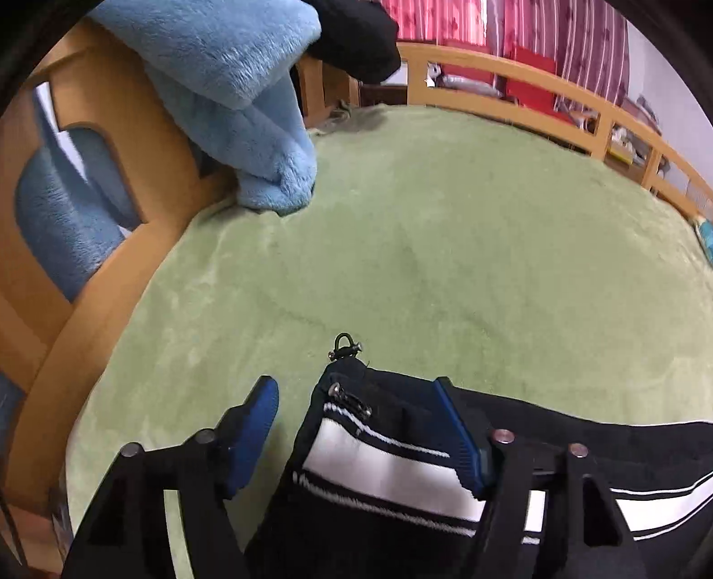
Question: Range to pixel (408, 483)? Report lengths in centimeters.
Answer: About 11.0 cm.

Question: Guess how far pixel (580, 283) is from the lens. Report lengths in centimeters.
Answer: About 25.8 cm.

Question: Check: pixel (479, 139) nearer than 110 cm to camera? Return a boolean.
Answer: True

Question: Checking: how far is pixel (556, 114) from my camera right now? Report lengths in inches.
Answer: About 44.4 in.

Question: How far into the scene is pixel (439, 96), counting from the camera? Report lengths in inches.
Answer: About 27.6 in.

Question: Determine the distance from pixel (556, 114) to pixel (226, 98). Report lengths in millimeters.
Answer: About 1883 mm.

